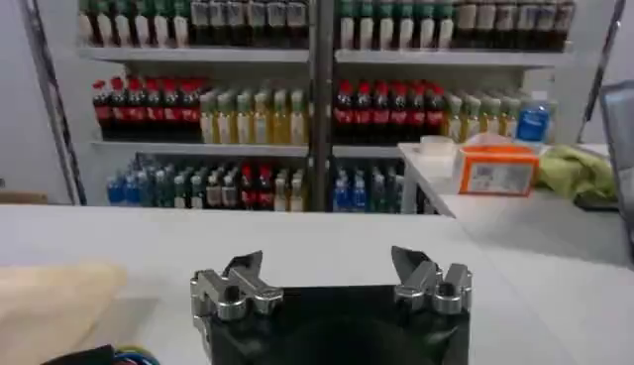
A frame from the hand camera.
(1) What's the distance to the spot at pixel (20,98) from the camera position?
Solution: Estimated at 194 centimetres.
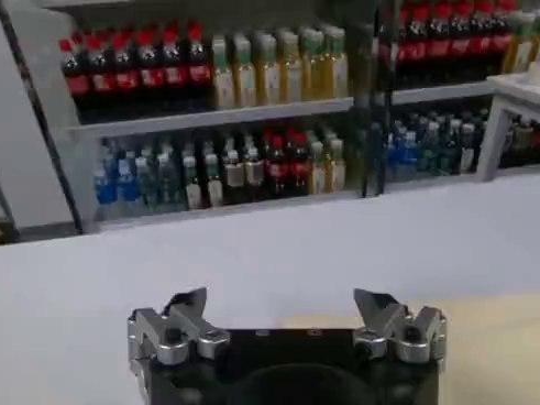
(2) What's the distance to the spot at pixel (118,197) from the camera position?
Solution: Estimated at 120 centimetres.
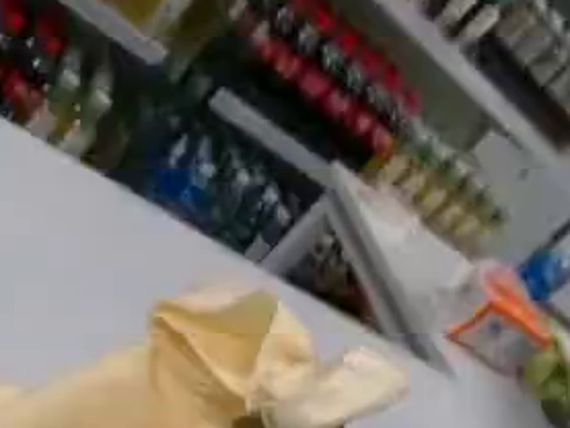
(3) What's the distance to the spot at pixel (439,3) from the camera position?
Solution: Estimated at 146 centimetres.
